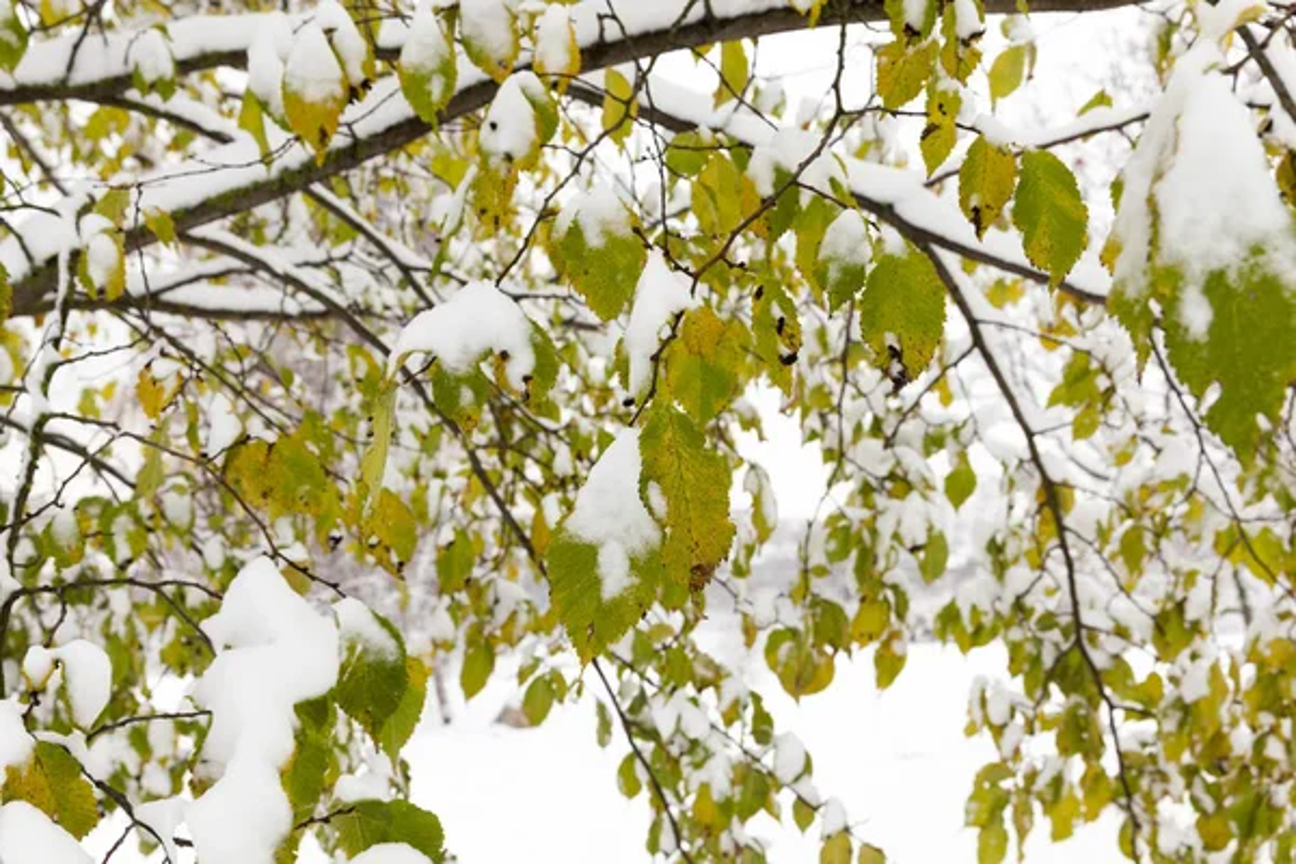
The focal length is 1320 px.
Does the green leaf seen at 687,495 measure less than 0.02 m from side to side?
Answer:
No.
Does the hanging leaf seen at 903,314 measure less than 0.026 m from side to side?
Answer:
No.
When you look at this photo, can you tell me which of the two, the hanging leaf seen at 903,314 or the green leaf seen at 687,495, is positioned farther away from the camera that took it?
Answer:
hanging leaf
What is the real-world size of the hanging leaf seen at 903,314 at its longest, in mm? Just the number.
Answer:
58
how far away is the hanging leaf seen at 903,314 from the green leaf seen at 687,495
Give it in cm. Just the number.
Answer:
14.3
